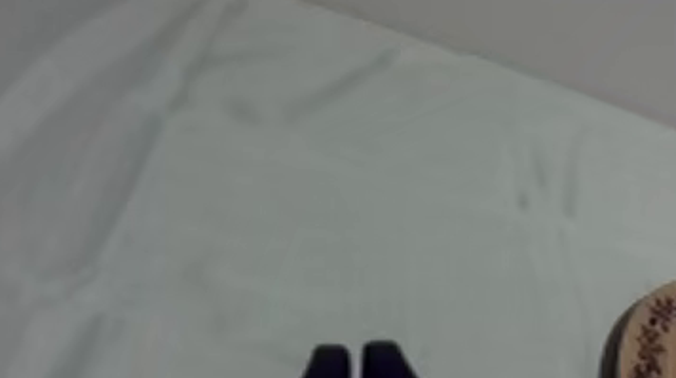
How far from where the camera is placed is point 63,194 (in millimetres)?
397

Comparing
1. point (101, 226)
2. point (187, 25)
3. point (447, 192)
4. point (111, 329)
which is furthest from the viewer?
point (187, 25)

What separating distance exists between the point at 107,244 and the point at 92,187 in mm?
47

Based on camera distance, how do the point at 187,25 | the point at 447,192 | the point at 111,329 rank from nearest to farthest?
1. the point at 111,329
2. the point at 447,192
3. the point at 187,25

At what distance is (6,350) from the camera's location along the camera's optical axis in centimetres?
30.9

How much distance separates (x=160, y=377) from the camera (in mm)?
321

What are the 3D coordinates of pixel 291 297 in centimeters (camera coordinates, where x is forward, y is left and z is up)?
(37.8, 2.4, -5.6)

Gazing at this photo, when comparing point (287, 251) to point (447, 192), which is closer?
point (287, 251)

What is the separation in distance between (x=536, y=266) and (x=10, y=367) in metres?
0.309

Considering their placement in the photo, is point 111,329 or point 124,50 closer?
point 111,329

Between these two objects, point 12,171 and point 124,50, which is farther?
point 124,50

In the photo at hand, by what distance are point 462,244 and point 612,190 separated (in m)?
0.168

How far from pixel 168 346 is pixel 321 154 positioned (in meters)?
0.192

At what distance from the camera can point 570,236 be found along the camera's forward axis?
47.8 cm

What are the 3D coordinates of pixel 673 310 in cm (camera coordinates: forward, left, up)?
(42.0, -20.9, -7.5)

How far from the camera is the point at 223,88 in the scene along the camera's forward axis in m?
0.520

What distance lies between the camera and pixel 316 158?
18.97 inches

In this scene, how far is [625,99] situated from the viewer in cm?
66.9

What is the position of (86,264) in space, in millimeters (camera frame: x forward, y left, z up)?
(363, 130, -39)

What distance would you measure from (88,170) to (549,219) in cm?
30.3

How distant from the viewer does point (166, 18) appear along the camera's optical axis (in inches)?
22.80

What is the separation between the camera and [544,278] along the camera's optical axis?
0.437 metres

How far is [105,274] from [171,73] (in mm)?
201
